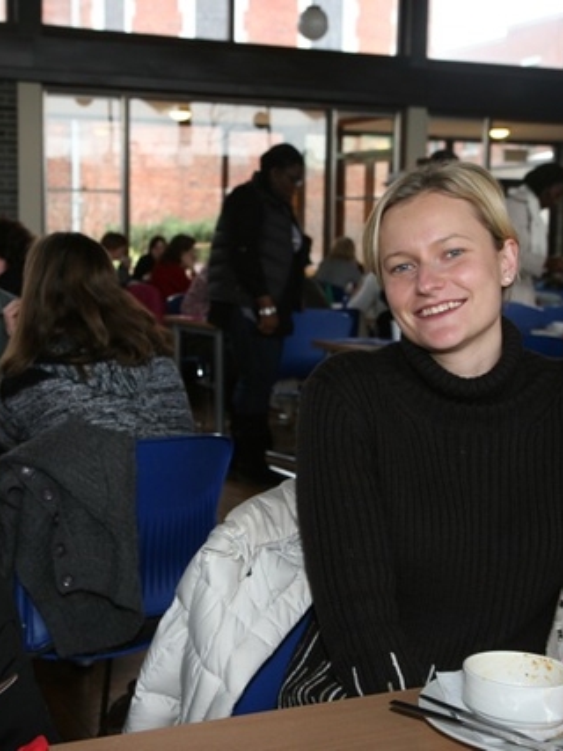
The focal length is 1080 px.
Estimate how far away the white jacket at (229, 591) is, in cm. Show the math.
Edges: (295, 491), (124, 731)
True span ≈ 45.1 cm
Span in the image = √((295 - 124)² + (731 - 491)²) = 295 px
Distance = focal length · true span / span in the image = 1080 · 45.1 / 295 = 165.1 cm
